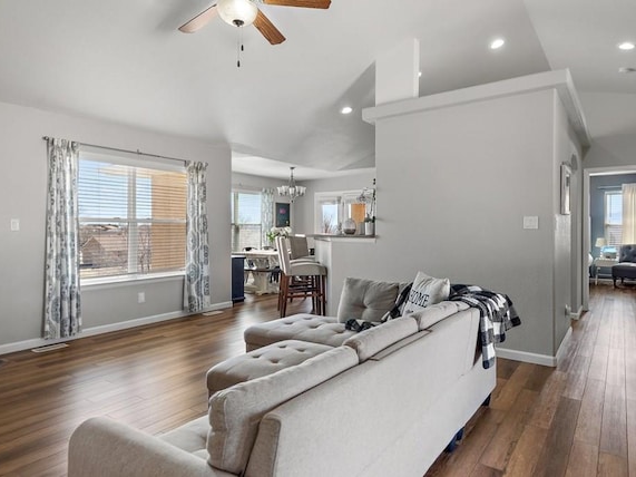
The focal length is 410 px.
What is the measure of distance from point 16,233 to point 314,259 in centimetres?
370

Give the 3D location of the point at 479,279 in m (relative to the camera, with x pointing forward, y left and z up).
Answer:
(3.97, -1.58, -0.40)

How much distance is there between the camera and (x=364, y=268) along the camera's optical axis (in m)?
4.75

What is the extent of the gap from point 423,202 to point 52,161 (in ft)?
13.0

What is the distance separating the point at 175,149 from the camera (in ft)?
18.7

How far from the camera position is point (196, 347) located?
4316 millimetres

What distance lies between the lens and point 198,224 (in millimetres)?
5880

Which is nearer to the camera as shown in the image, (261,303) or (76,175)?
(76,175)

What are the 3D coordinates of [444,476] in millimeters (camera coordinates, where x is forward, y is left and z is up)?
(2009, -629, -1174)

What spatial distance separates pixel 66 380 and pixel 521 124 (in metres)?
4.50

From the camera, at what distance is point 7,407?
2917 mm

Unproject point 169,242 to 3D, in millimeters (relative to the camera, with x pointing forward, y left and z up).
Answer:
(5820, 2059, -54)

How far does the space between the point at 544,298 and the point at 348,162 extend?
211 inches

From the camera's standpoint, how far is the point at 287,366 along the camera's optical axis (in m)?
2.38

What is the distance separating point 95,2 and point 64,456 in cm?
321

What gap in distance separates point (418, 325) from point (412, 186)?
8.75 feet

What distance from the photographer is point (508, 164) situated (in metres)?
3.79

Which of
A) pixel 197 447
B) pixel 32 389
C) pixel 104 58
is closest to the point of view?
pixel 197 447

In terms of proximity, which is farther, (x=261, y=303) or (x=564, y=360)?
(x=261, y=303)

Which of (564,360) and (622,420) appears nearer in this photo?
(622,420)

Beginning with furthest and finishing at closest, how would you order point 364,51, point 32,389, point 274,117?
point 274,117
point 364,51
point 32,389

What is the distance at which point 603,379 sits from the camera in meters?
3.27

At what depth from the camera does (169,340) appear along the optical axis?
458 cm
